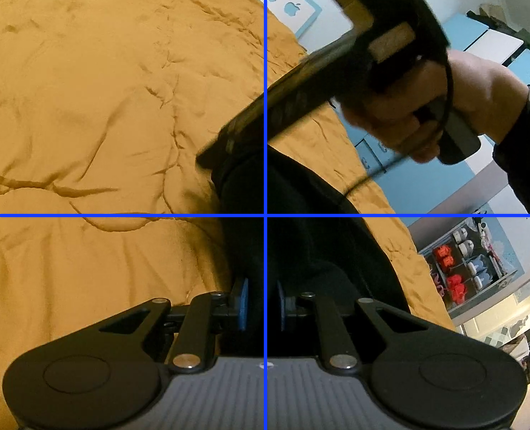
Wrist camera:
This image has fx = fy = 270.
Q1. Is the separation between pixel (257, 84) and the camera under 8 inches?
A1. no

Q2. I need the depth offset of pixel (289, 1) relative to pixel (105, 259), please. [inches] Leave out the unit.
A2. 43.1

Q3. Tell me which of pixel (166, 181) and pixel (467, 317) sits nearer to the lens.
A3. pixel (166, 181)

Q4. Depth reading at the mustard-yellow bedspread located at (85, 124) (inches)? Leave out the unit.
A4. 6.3

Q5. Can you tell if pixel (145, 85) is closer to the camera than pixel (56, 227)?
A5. no

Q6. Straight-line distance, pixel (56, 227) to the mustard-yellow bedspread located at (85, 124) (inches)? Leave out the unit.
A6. 3.6

